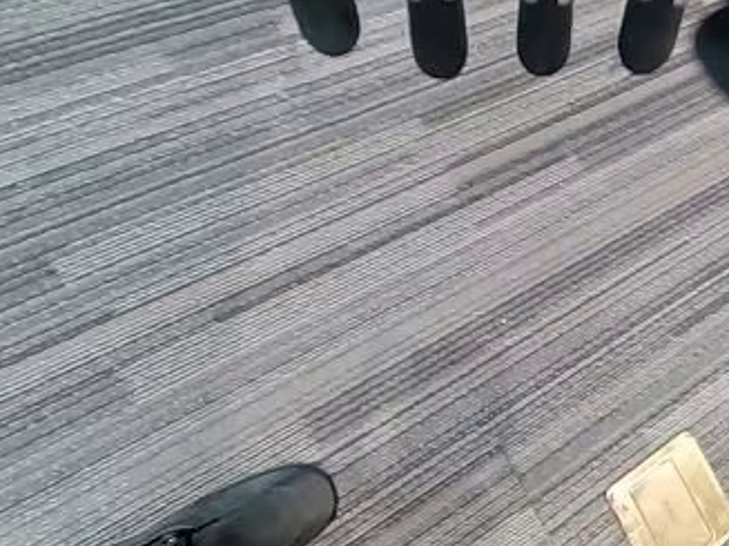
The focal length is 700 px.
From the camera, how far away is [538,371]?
2.115ft

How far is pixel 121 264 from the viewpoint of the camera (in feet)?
2.025

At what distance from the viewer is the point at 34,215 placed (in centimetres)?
61.8

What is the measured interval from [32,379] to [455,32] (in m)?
0.518

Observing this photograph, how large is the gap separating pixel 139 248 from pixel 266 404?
0.164m

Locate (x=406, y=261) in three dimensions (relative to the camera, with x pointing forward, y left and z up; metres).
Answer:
(0.649, -0.040, 0.010)

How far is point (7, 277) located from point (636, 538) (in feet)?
1.898

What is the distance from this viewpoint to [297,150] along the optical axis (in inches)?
25.90

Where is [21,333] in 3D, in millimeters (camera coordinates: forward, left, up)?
(598, 255, -46)

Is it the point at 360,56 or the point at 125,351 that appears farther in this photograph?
the point at 360,56

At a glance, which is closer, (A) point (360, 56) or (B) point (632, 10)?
(B) point (632, 10)

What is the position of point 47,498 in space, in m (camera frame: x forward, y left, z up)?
(0.575, 0.228, -0.167)

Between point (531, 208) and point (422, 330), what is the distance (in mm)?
169

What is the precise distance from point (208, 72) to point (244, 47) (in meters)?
0.040

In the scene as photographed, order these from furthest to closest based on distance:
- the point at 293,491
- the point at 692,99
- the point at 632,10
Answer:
the point at 692,99 → the point at 293,491 → the point at 632,10

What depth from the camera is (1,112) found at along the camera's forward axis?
24.87 inches

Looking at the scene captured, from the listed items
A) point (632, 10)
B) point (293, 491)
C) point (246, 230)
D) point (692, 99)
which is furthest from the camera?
point (692, 99)

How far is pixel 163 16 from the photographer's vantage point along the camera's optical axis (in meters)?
0.668

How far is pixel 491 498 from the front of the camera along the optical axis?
614mm

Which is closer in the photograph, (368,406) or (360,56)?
(368,406)

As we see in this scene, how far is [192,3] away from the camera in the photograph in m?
0.675

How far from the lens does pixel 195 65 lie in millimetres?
662

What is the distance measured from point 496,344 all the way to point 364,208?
0.577 feet
